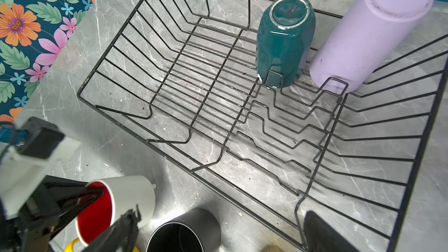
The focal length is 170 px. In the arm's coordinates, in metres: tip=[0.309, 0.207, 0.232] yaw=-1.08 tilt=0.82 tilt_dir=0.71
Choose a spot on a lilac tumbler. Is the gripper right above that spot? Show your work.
Lilac tumbler: at (368, 35)
Where the gripper would land: (245, 195)
Error right in the image ≈ 0.156 m
Error up in the image ≈ 0.167 m
Image right, in the arm's axes = (cos(yaw), sin(yaw)) = (cos(-1.08), sin(-1.08)) = (0.471, -0.882)
Image up, in the arm's axes = (-sin(yaw), cos(yaw)) = (0.882, 0.471)
Move = error right × image right + error up × image up = 0.156 × (0.471, -0.882) + 0.167 × (0.882, 0.471) = (0.221, -0.059) m
Target = tip + move = (0.309, 0.207) + (0.221, -0.059) = (0.530, 0.148) m
Distance to move = √(0.221² + (-0.059)²) = 0.229 m
Lined up (within 0.02 m)? 0.229 ≥ 0.02, so no
